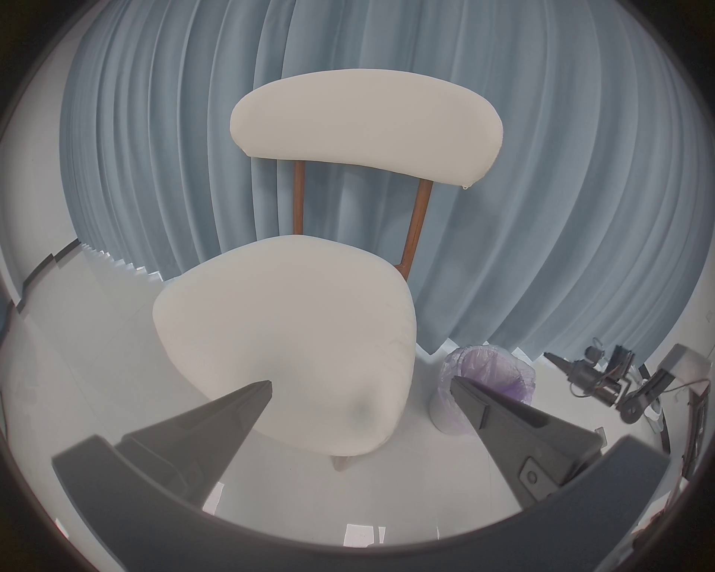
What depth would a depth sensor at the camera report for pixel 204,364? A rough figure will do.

17 cm

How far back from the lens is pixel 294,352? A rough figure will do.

21 cm

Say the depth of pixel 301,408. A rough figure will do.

16 cm

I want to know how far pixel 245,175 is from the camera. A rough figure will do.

46 cm

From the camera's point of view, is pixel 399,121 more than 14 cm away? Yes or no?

yes

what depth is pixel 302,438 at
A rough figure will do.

14 cm

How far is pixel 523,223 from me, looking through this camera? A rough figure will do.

43 cm

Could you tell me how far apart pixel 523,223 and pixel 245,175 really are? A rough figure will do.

81 cm

